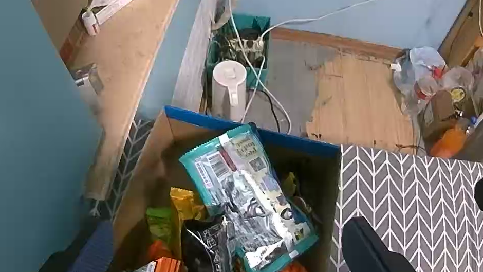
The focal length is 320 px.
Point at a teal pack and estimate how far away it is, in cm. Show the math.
Pixel: (254, 198)
Opposite edges: (213, 140), (288, 263)
Size in the image = √((288 - 213)² + (263 - 140)²) = 144 px
Actual size ≈ 14.9 cm
Distance from the camera = focal length × actual size / size in the image = 320 × 14.9 / 144 = 33.1 cm
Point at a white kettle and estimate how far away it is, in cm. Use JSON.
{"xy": [228, 90], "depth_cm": 105.5}
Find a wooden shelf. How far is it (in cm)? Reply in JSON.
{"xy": [135, 33], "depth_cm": 54.4}
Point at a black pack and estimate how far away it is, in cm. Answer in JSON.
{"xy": [209, 259], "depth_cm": 23.2}
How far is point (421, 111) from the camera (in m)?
1.23
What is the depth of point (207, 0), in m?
1.12
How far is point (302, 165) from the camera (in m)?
0.38
